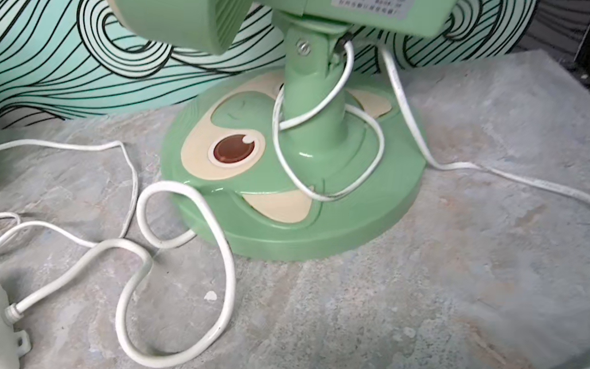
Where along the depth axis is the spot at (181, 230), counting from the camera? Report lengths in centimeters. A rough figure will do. 31 cm
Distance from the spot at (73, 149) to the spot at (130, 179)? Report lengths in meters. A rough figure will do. 0.10 m
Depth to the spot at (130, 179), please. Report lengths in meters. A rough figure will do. 0.37 m
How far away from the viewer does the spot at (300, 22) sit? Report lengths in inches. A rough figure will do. 10 in
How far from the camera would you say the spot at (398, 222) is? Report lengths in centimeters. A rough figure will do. 31 cm
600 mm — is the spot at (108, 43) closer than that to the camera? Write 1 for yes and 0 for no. 1
